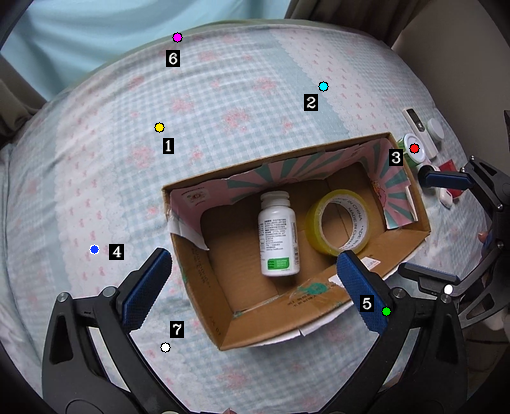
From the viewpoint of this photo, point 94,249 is 23.2 centimetres away.
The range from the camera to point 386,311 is 5.4 centimetres.
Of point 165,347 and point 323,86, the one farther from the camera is point 323,86.
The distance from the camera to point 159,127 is 30.0 centimetres.
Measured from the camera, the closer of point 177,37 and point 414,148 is point 414,148.
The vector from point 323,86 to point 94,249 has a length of 54.5 centimetres.
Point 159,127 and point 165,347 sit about 36.2 centimetres from each other.
